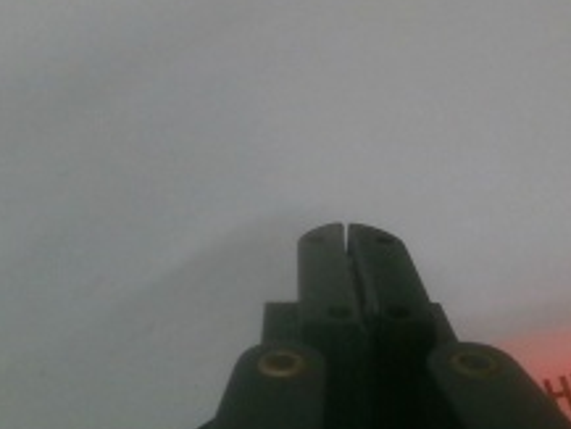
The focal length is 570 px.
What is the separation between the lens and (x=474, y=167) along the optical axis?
0.14 metres

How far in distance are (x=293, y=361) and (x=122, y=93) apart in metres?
0.09

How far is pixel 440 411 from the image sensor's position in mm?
66

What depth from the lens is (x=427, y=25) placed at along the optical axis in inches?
6.02

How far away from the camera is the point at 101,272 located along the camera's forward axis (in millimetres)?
118

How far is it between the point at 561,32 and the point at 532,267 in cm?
7.1

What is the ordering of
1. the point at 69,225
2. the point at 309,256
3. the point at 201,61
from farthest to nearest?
the point at 201,61, the point at 69,225, the point at 309,256

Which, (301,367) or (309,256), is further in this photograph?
(309,256)

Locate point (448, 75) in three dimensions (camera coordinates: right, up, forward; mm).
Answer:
(42, 35, 146)

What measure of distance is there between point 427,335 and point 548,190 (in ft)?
0.24

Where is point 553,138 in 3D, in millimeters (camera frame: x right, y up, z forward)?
(66, 19, 141)

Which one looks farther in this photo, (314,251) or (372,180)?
(372,180)

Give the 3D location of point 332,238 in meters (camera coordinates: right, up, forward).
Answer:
(0.008, -0.004, 0.099)

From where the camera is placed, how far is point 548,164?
0.451 ft

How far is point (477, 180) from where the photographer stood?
134 millimetres

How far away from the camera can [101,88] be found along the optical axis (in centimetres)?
13.7

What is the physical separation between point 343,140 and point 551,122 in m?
0.05

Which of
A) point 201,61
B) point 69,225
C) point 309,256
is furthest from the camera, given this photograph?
point 201,61

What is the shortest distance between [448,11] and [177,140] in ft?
0.27

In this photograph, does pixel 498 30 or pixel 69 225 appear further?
pixel 498 30

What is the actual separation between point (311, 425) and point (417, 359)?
2.4 cm

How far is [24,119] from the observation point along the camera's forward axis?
0.432ft

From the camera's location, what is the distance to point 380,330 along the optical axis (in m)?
0.08
